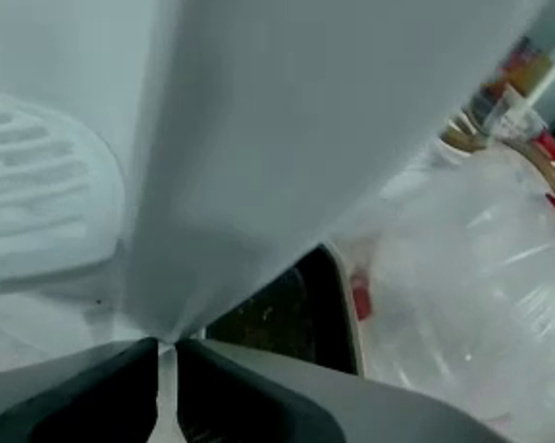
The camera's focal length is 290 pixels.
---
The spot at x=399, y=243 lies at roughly 37.7 cm from the camera.
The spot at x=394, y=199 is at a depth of 41.0 cm.
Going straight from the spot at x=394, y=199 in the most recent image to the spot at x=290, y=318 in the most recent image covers 21.1 cm.
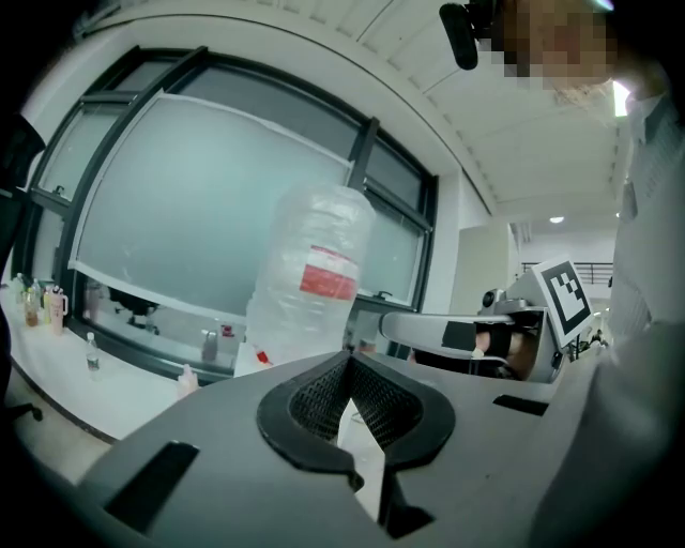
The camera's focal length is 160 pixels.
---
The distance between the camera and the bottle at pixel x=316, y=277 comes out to 32.0 cm.
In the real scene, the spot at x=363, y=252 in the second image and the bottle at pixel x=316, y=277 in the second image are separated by 15.5 cm, point to point.
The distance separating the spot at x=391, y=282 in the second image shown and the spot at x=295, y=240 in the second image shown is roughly 107.1 cm.
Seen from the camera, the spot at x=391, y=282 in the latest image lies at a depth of 127.1 cm.
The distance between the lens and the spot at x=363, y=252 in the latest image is 41.6 cm.
